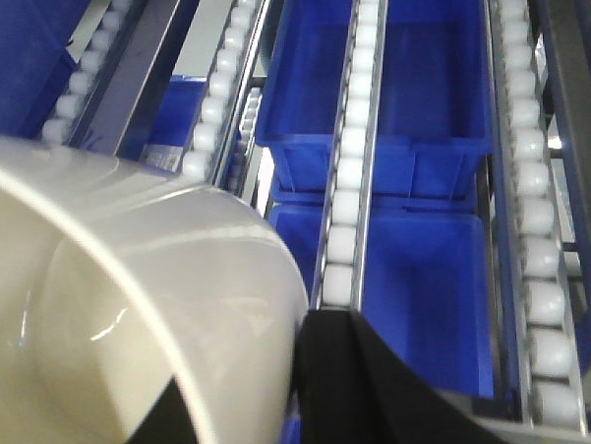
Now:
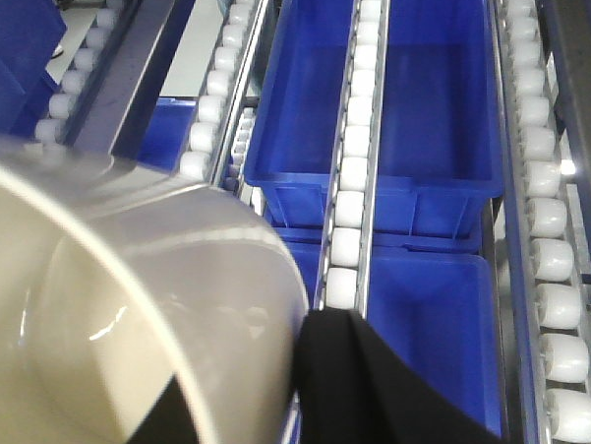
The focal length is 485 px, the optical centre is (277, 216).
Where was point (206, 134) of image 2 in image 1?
[217, 107]
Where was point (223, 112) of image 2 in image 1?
[232, 88]
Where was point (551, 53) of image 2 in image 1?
[540, 32]
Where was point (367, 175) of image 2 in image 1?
[366, 143]
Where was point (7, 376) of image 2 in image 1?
moved
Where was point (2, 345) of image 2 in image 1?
moved
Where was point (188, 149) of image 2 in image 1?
[200, 120]
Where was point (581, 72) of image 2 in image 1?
[567, 49]
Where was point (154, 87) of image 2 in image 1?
[168, 64]
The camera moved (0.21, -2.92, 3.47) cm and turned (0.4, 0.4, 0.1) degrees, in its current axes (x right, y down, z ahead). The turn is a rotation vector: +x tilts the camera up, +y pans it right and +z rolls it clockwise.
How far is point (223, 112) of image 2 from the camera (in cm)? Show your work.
In image 1: (232, 88)
Lens distortion: small
With the camera's turn undone = (232, 88) rotated by (-0.4, -0.4, -0.1) degrees = (228, 92)
Disparity in y = 92 - 112 = -20 px
Pixels from centre = 92 - 216 = -124 px
Depth = (focal length * move down - pixels from centre * move ahead) / disparity = (485 * (-2.92) - (-124) * 3.47) / (-20) = (-1416.2 - (-430.28)) / (-20) = -985.92 / (-20) = 49.3 cm
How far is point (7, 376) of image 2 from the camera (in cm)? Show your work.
In image 1: it moved, so can't triangulate
Estimated depth: about 14.3 cm
